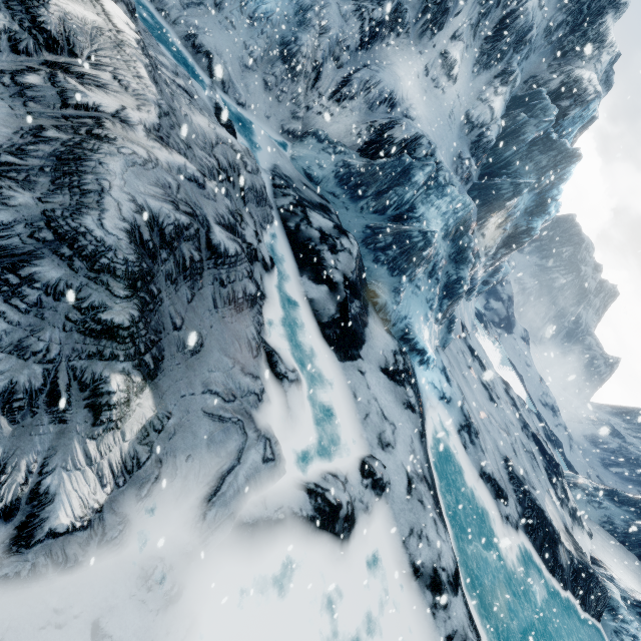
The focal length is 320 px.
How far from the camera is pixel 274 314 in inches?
318

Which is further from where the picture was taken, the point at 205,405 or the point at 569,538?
the point at 569,538

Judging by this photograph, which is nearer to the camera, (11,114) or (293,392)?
(11,114)

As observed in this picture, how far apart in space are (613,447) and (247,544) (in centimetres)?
9280

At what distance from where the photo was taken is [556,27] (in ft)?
93.0

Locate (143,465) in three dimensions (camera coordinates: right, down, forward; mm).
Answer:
(-2223, 1820, 4031)

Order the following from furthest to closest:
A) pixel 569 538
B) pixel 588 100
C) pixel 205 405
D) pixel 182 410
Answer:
pixel 588 100, pixel 569 538, pixel 205 405, pixel 182 410

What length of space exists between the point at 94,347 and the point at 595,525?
41428mm

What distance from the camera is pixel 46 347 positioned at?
3248mm

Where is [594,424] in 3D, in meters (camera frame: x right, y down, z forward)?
(65.76, 24.88, 76.94)

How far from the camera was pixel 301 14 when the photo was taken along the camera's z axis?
538 inches

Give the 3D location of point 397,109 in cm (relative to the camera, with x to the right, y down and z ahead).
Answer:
(436, -1201, 1825)

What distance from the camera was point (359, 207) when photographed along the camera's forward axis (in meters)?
15.2

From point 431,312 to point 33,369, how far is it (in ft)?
51.9

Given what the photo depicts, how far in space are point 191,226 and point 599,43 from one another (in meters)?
42.9

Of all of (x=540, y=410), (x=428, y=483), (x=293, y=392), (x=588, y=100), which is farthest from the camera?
(x=540, y=410)

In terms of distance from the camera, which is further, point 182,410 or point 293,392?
point 293,392

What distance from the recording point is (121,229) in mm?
3791

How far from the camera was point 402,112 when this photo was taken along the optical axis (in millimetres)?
18516

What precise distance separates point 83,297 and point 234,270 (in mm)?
2900

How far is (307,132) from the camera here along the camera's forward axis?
607 inches

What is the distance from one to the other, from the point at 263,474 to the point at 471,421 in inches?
536

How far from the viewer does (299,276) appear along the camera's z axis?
9750mm
